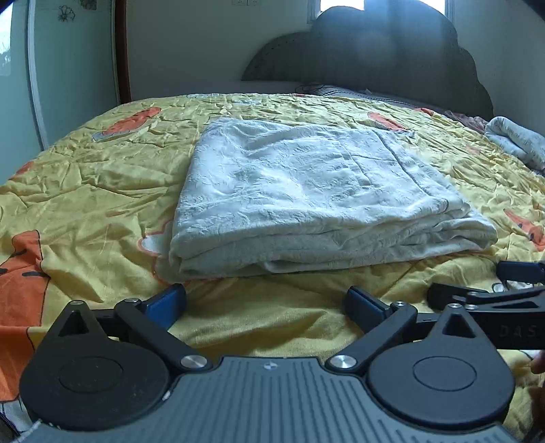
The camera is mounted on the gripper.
1. Not the pixel distance, the real one: how far is the point at [353, 277] from the point at [353, 68]? No need to be exact.
About 1492 mm, straight-line.
2. Need the farther of the point at [353, 277] and the point at [353, 83] from the camera.
The farther one is the point at [353, 83].
3. What's the distance between the point at [374, 272] and the point at [436, 352]? No need to be exact.
Around 99 mm, point to point.
